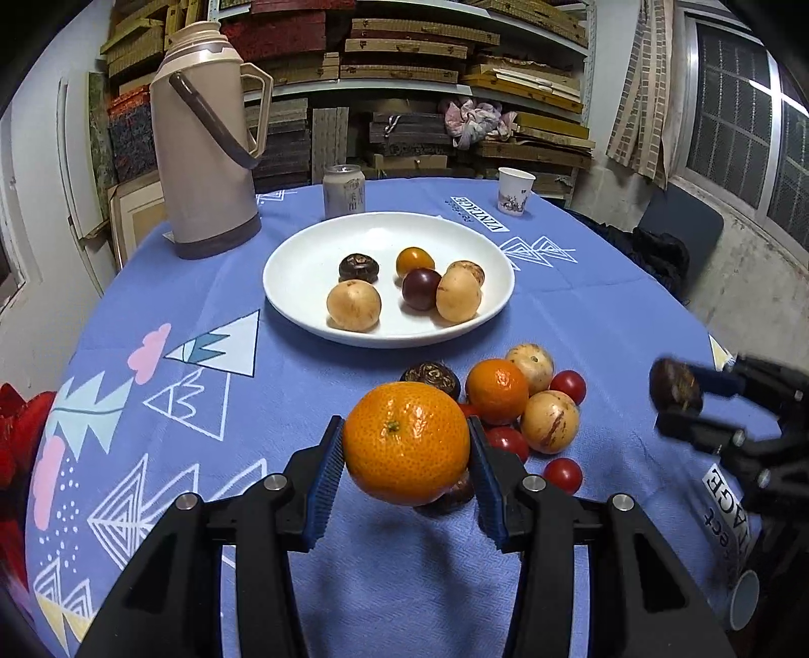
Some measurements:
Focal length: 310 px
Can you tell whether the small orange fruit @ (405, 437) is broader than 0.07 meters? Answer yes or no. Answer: No.
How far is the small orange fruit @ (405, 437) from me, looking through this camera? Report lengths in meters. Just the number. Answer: 0.094
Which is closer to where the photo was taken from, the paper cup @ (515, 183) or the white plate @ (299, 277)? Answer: white plate
